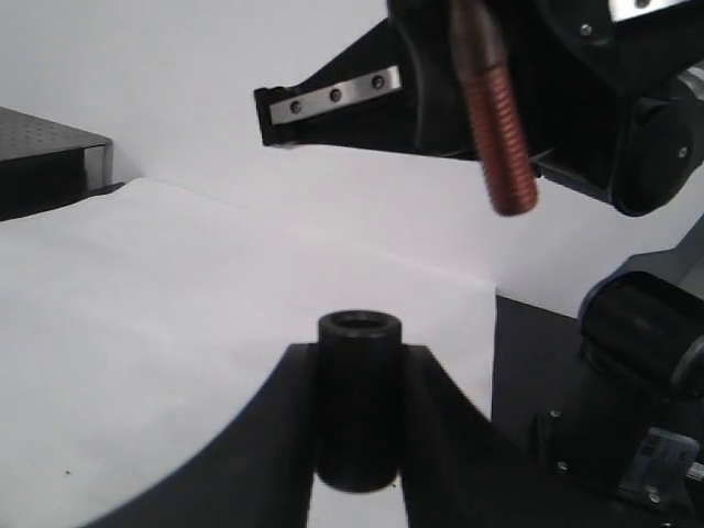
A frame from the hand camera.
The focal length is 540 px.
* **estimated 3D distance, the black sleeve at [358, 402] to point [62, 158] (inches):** 30.9
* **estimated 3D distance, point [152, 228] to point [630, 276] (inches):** 21.5
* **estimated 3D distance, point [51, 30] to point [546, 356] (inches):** 32.1
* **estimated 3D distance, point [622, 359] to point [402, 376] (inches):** 15.2
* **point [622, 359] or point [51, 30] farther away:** point [51, 30]
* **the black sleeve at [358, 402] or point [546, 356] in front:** black sleeve at [358, 402]
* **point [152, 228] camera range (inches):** 27.5
